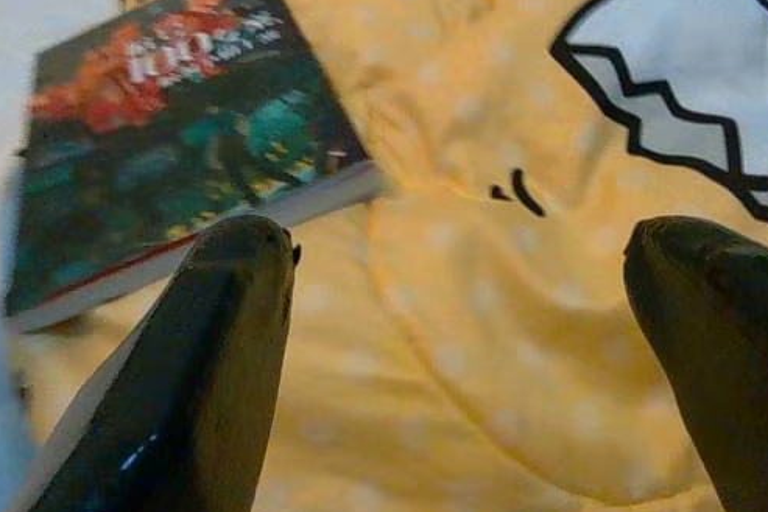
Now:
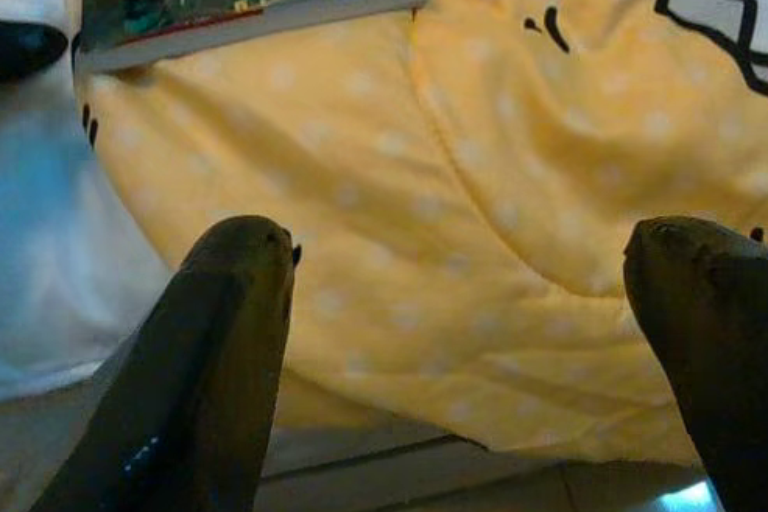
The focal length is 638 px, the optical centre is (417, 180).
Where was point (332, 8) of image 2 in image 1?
[280, 214]
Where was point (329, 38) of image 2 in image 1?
hidden
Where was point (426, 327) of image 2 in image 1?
out of view
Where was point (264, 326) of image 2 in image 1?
on the gripper
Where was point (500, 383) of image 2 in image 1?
out of view
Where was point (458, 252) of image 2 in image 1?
[462, 481]
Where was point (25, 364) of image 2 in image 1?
out of view
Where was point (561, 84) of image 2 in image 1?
[542, 255]
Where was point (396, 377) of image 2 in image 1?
out of view
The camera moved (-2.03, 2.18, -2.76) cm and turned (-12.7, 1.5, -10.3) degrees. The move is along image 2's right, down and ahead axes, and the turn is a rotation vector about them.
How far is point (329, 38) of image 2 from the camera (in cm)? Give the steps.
Match in image 1: hidden, so can't triangulate
Estimated depth: about 25.6 cm
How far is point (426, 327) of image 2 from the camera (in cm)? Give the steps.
Match in image 1: out of view, so can't triangulate
Estimated depth: about 25.1 cm
